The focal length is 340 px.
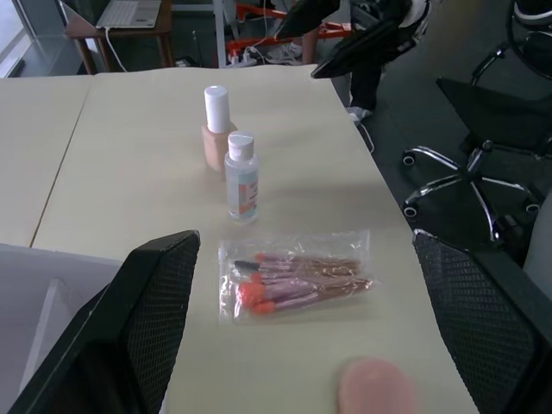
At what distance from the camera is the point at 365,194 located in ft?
1.295

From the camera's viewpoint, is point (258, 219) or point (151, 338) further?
point (258, 219)

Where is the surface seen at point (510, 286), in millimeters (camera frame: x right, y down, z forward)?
(46, 16, 65)

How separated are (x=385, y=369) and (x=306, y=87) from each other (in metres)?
0.436

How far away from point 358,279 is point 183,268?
257 millimetres

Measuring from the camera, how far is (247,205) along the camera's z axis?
0.346 meters

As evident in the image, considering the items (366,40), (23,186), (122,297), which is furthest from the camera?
(23,186)

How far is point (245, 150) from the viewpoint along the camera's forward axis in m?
0.300

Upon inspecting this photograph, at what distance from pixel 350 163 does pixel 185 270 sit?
370 millimetres

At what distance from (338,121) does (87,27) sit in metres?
1.230

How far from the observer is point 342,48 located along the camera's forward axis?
0.970 feet

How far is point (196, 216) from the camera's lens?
1.200 feet

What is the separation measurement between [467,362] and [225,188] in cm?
34.0

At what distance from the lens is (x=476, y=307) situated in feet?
0.233

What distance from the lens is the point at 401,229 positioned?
360mm

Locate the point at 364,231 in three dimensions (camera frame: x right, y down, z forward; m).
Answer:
(0.093, 0.027, 0.356)

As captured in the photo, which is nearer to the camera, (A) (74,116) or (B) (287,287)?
(B) (287,287)

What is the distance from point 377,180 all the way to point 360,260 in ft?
0.401

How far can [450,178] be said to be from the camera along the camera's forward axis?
131.2 centimetres

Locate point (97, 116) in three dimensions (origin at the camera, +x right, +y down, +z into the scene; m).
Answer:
(-0.254, -0.127, 0.482)

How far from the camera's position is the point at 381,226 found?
362 mm

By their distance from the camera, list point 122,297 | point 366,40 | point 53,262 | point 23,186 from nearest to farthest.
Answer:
point 122,297, point 53,262, point 366,40, point 23,186

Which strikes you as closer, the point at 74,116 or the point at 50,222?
the point at 50,222
